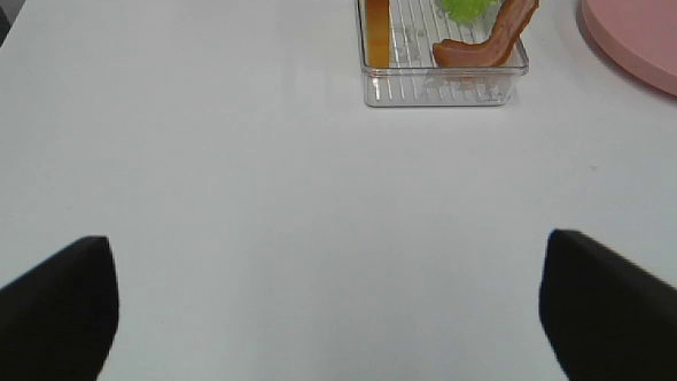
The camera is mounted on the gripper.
**Question:** Estimate how much forward motion is left before the fingertips draw even with the curled brown-red meat strip @ [497, 29]. Measure in cm.
**Answer:** approx. 39.5 centimetres

**Question:** In which lateral direction, left or right, does the curled brown-red meat strip @ [497, 29] sit relative to the gripper?
**Answer:** right

